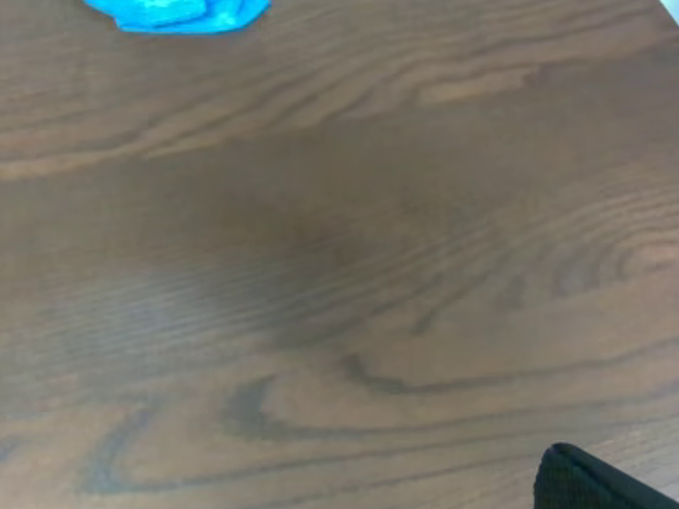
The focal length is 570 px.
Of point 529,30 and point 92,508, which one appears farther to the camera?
point 529,30

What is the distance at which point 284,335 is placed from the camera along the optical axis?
37.3 cm

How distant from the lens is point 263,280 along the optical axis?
386 mm

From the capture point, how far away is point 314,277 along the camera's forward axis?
1.296 feet

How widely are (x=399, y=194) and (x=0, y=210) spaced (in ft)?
0.938

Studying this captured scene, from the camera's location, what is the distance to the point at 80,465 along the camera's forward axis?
0.313 m

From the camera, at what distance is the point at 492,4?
54.4cm

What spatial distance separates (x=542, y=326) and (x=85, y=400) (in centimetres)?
30.6

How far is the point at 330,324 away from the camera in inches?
15.05

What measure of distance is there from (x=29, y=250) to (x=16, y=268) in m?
0.015

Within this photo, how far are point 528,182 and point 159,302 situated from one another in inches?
11.50

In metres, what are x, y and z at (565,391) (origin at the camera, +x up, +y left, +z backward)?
(-0.091, -0.146, -0.396)

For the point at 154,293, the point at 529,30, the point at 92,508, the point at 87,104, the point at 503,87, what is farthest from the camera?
the point at 529,30

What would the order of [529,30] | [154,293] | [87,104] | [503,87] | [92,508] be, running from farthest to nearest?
[529,30], [503,87], [87,104], [154,293], [92,508]

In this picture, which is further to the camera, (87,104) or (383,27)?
(383,27)

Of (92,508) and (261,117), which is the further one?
(261,117)

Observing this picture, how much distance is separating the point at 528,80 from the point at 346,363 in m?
0.299

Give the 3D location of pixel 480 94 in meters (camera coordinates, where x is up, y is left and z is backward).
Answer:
(0.131, -0.113, -0.496)

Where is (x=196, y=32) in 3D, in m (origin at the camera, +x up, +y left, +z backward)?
(0.184, 0.119, -0.467)

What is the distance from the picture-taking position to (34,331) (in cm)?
33.9

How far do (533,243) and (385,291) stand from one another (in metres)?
0.121

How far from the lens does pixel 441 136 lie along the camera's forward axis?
469 millimetres

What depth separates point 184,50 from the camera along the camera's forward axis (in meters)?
0.458
